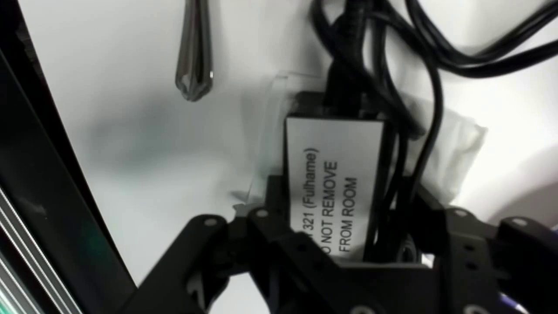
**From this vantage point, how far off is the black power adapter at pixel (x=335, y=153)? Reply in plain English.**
14.4 cm.

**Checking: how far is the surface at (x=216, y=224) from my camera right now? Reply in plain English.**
11.3 cm from the camera.

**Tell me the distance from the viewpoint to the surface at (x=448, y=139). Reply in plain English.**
Approximately 16.5 cm.

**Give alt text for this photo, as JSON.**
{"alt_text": "A black gripper near a black device with a white printed label and black cables on a white surface"}

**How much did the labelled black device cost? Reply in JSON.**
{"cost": null, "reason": "can't tell from the photo"}

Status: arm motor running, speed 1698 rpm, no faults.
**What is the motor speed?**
The motor speed is 1698 rpm.

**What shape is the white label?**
Rectangular

